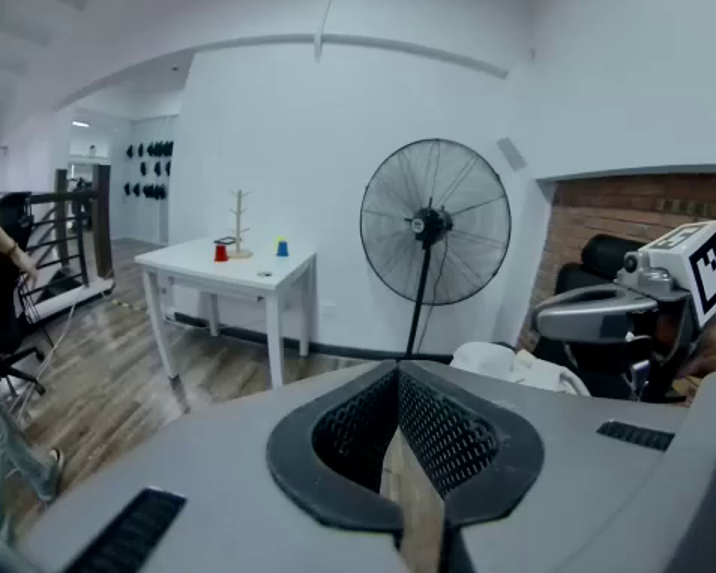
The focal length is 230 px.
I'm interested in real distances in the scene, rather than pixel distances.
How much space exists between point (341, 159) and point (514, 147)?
1.083m

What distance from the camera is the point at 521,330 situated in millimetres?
1370

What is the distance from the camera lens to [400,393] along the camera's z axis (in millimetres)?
107

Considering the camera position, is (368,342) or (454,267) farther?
(368,342)

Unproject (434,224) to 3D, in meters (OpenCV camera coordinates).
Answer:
(0.349, -0.282, 0.969)

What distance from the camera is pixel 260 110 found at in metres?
1.158

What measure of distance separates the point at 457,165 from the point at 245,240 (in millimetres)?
1380

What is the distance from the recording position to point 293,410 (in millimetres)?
77

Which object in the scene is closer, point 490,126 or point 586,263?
point 586,263

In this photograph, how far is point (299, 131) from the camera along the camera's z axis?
119.1 centimetres

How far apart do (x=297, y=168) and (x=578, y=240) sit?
5.506 ft

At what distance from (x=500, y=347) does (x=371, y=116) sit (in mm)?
1398

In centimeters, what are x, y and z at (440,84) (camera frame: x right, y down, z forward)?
(47.3, -121.8, 98.8)

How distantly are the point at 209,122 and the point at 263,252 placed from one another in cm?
104.1

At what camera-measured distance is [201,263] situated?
998mm

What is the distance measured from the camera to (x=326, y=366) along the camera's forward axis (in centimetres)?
161.8

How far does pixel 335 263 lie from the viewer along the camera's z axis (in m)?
1.475

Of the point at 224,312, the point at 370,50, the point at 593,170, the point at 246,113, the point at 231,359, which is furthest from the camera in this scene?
the point at 224,312

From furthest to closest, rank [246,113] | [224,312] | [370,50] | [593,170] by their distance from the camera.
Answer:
[224,312] > [246,113] > [370,50] > [593,170]

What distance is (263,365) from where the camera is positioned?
1550 millimetres

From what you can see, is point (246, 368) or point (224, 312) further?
point (224, 312)

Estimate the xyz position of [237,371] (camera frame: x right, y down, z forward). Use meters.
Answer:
(-0.801, 0.576, 1.446)

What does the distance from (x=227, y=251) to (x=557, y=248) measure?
6.247ft
